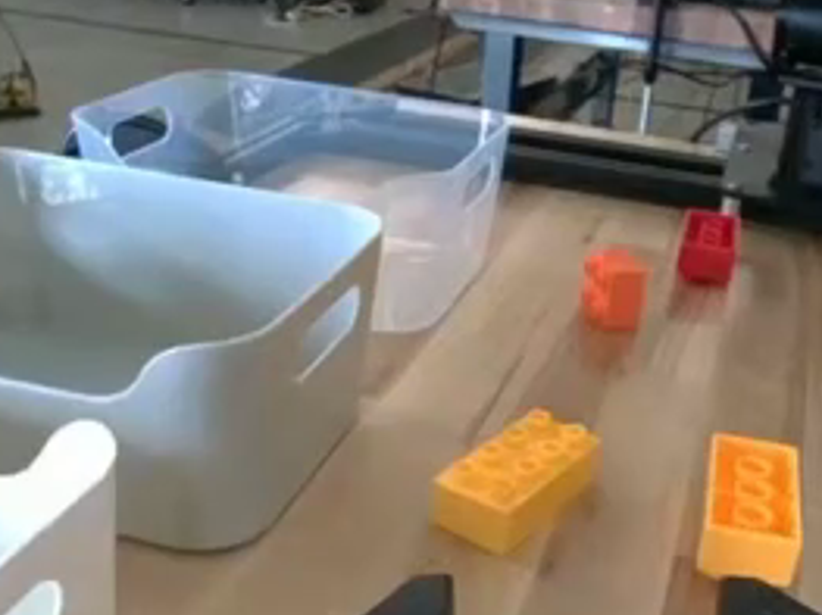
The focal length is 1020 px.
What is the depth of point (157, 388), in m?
0.292
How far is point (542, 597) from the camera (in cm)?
32.9
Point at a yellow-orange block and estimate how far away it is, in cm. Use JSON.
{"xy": [507, 488], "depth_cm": 34.7}
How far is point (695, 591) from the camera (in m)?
0.337
